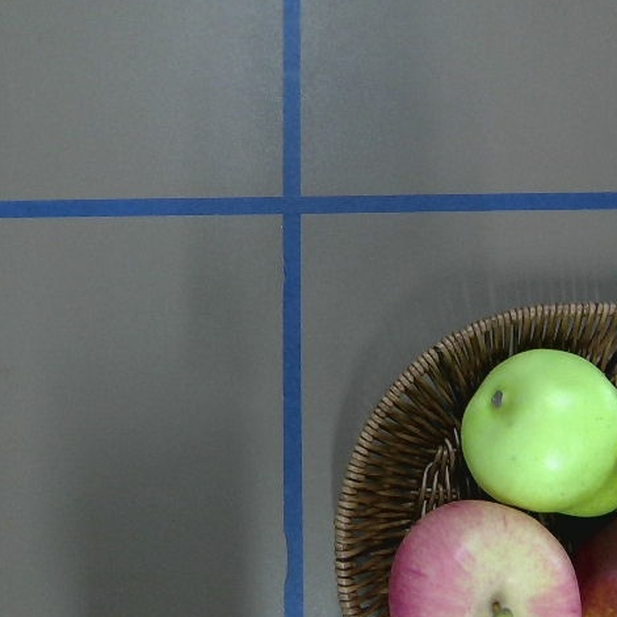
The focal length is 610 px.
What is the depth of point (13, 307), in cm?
33.8
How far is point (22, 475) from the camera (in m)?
0.33
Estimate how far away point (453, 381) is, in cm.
31.2
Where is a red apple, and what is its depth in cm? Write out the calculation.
Position in the image: (478, 562)
Edge pixels: (394, 562), (570, 562)
Size in pixels = 570 - 394 = 176 px
True size ≈ 7.5 cm
Distance from the camera = focal length * true size / size in pixels = 610 * 7.5 / 176 = 26.0 cm
